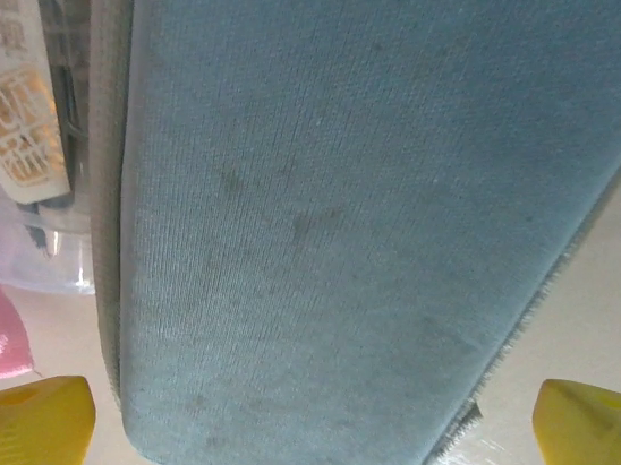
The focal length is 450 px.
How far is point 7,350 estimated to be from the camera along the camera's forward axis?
5.02 inches

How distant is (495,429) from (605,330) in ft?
0.149

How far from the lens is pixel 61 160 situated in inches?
3.70

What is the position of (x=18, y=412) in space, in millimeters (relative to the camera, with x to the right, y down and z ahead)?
(-49, 31, 74)

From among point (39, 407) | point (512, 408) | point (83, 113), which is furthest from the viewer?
point (512, 408)

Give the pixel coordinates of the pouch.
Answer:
[345, 197]

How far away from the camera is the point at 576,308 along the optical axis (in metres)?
0.107

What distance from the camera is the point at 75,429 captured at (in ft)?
0.288

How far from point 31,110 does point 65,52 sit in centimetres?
1.4

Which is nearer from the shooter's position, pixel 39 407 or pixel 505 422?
pixel 39 407

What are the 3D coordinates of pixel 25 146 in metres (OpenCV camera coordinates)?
(-0.060, -0.018, 0.093)

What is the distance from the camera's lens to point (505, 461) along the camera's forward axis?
13.9 cm

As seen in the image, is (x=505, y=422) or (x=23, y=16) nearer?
(x=23, y=16)

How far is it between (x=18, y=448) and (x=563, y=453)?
0.098 meters

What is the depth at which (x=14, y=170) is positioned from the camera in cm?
9.6

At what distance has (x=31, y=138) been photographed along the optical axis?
92mm

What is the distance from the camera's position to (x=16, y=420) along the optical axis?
2.83 inches
